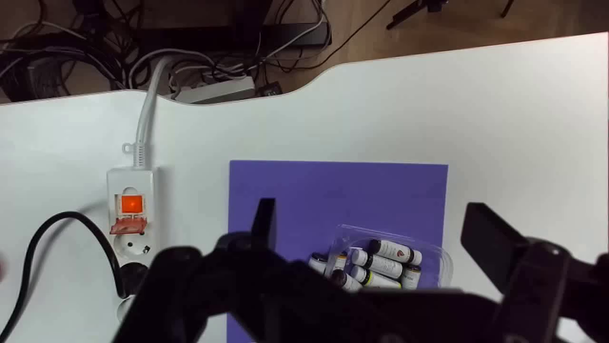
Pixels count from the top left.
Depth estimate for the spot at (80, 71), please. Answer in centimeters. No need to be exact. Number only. 113
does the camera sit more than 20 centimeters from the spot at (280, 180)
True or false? True
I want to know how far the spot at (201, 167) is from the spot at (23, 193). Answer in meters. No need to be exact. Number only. 0.20
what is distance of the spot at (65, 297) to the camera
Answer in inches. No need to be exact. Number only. 17
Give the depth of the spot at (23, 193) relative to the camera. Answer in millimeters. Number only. 402
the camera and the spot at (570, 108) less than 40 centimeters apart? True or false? False
